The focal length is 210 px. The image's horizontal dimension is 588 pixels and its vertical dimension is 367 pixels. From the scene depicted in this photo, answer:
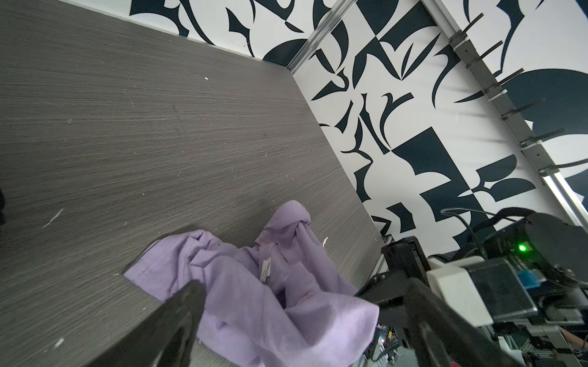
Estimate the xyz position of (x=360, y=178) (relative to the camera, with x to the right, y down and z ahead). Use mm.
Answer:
(228, 12, 792)

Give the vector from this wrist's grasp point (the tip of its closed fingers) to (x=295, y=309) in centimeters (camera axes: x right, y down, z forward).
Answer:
(-0.5, 7.6, 11.4)

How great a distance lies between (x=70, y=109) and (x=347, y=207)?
2.020 feet

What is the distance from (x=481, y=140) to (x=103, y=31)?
2.889 ft

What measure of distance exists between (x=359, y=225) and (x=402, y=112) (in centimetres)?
36.9

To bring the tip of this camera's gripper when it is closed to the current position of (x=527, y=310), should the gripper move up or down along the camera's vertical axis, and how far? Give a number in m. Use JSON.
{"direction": "down", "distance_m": 0.025}

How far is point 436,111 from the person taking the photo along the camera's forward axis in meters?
0.616

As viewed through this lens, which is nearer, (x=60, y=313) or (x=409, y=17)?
(x=60, y=313)

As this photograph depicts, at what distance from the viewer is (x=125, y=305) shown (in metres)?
0.232

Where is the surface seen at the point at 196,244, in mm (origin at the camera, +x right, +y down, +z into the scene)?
(-144, 90, 283)

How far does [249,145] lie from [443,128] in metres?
0.565

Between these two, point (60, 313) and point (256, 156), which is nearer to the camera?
point (60, 313)

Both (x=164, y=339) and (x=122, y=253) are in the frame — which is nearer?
(x=164, y=339)

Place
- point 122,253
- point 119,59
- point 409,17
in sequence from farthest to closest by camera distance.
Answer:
point 409,17 > point 119,59 > point 122,253

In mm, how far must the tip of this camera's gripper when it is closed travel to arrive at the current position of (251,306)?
163

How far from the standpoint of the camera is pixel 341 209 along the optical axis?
624 millimetres

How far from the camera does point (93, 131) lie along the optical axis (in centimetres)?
28.2

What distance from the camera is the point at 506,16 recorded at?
498 mm

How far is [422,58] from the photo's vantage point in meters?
0.607

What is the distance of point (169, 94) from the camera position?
39.0 cm

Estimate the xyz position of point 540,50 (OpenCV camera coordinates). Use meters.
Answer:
(0.560, -0.275, 0.480)

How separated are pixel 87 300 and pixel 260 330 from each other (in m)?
0.184

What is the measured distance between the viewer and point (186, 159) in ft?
1.169

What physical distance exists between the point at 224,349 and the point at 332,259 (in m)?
0.298

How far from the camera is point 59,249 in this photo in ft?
0.714

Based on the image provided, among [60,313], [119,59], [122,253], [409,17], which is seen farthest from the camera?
[409,17]

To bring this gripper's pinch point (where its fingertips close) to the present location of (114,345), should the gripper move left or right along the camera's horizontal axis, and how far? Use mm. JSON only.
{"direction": "left", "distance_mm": 52}
